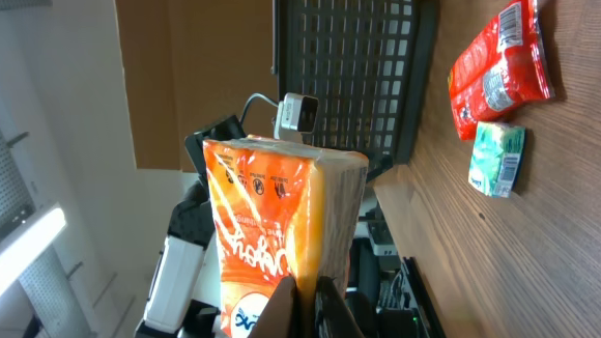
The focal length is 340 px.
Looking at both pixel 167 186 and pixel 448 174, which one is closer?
pixel 448 174

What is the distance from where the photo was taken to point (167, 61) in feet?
2.994

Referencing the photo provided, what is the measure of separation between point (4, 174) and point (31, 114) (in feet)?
1.867

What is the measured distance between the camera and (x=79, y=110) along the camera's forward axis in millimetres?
3005

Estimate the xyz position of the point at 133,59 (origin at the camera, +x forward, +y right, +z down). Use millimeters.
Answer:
(915, -453, -297)

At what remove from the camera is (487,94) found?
1.115ft

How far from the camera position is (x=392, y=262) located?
182.3 centimetres

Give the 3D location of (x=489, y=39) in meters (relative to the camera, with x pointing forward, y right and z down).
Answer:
(0.338, 0.194, -0.132)

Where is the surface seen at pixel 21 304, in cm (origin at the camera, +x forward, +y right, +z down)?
(279.4, -230.0, 111.5)

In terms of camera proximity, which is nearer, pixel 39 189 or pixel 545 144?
pixel 545 144

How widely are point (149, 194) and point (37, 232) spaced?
1.093 meters

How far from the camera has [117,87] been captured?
2.970 m

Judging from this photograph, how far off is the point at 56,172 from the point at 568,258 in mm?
3781

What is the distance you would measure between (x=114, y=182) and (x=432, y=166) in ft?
11.086

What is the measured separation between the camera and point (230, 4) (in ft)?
2.798

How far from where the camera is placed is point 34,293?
2.879 meters

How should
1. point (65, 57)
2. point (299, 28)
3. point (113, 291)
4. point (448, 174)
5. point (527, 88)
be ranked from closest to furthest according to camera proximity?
point (527, 88) < point (448, 174) < point (299, 28) < point (65, 57) < point (113, 291)

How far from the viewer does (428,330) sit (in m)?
0.512

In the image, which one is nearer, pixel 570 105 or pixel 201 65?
pixel 570 105

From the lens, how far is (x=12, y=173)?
272.2 cm

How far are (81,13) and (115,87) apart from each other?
61.4cm

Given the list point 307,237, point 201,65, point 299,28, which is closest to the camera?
point 307,237

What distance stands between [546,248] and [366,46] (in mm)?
425
